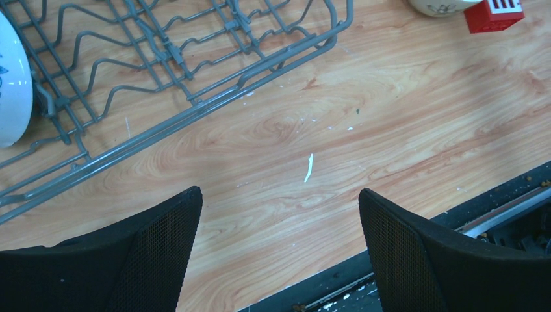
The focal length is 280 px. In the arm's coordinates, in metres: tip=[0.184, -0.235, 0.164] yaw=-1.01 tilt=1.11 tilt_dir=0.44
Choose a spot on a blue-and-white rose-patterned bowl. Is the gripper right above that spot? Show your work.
Blue-and-white rose-patterned bowl: pixel (16, 79)
Going straight down, the gripper lands at: (246, 207)
Error right in the picture ~ -0.178 m
Error up in the picture ~ 0.083 m
Picture right, in the arm's axes = (cos(yaw), sin(yaw)) = (cos(-1.01), sin(-1.01)) = (0.532, -0.847)
Picture up, in the arm's axes = (-sin(yaw), cos(yaw)) = (0.847, 0.532)
Move = error right * picture right + error up * picture up = -0.178 * (0.532, -0.847) + 0.083 * (0.847, 0.532) = (-0.024, 0.195) m
Target = tip + move = (0.184, -0.235) + (-0.024, 0.195) = (0.160, -0.040) m
Length of the move = sqrt((-0.024)**2 + 0.195**2) = 0.196 m
Lined up (within 0.02 m)? 0.196 >= 0.02, so no
